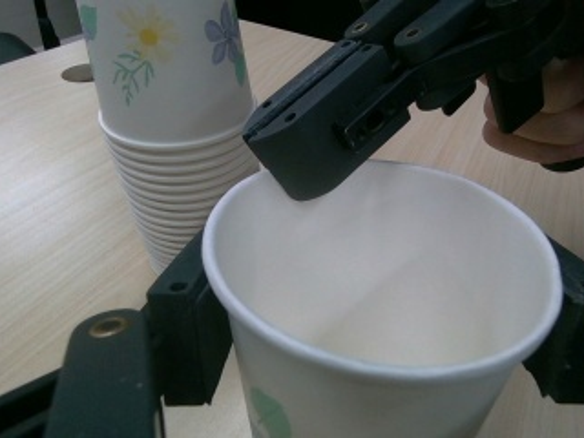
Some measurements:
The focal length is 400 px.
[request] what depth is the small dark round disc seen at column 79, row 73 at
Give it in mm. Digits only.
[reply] 446
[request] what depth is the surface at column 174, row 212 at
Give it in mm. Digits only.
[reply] 194
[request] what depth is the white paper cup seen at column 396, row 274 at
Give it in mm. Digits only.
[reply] 99
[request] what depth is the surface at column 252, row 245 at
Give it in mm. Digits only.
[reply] 87
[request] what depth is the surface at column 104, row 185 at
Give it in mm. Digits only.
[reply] 309
